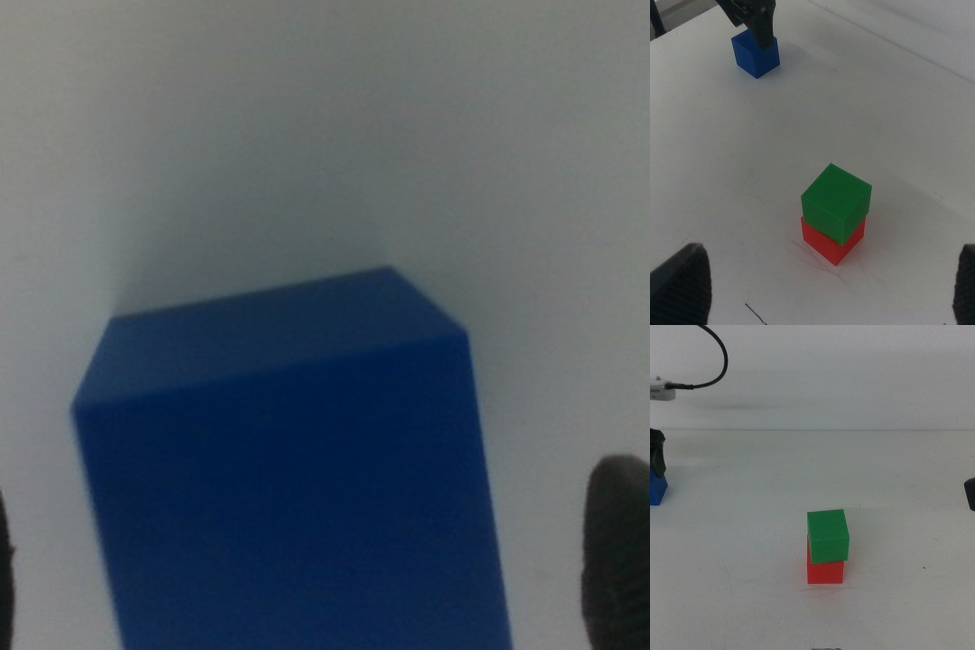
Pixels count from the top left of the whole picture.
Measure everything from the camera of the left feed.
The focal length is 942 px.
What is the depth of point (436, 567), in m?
0.14
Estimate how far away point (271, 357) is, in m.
0.14
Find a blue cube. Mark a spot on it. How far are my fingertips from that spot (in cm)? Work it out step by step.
Where the fingertips would meet: at (303, 548), depth ≈ 11.9 cm
Blue cube: at (294, 472), depth ≈ 14.0 cm
Ahead = object depth - fingertip depth = 14.0 - 11.9 = 2.1 cm
Right of the fingertips ≈ -0.1 cm
Down from the fingertips ≈ -0.6 cm
Total distance = √(ahead² + right² + down²) = √(2.1² + (-0.1)² + (-0.6)²) = 2.2 cm
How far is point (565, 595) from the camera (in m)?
0.19
